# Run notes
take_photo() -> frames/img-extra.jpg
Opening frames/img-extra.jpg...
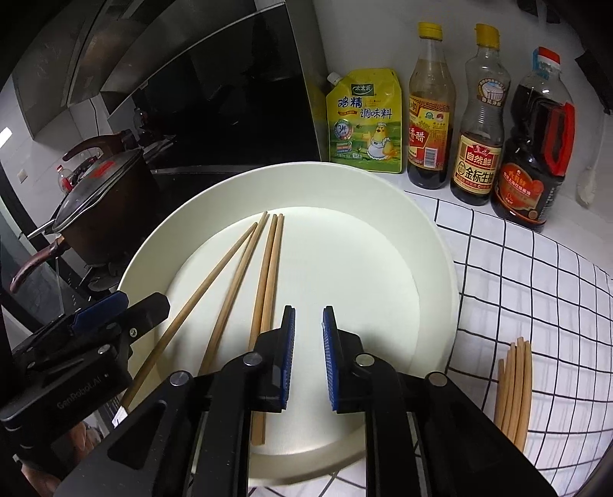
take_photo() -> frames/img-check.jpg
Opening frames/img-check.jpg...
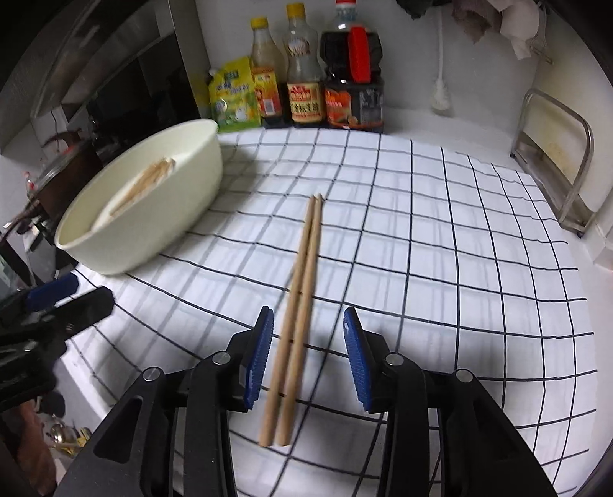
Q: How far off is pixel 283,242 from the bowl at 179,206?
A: 0.12 metres
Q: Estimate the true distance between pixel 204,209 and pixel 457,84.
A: 0.48 metres
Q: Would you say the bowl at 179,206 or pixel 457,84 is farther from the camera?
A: Pixel 457,84
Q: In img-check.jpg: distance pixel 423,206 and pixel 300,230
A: 0.14 metres
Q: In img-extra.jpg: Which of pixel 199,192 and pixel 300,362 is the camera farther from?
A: Pixel 199,192
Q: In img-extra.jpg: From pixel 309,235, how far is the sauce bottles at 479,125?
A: 0.26 metres
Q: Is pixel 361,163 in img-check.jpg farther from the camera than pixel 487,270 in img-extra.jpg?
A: Yes
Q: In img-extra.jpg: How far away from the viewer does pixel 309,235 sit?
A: 0.26 metres
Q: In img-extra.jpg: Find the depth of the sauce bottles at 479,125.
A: 0.20 metres
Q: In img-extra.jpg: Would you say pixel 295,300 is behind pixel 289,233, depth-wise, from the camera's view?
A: No
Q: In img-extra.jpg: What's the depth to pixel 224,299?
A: 0.22 metres
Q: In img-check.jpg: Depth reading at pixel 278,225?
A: 0.24 metres
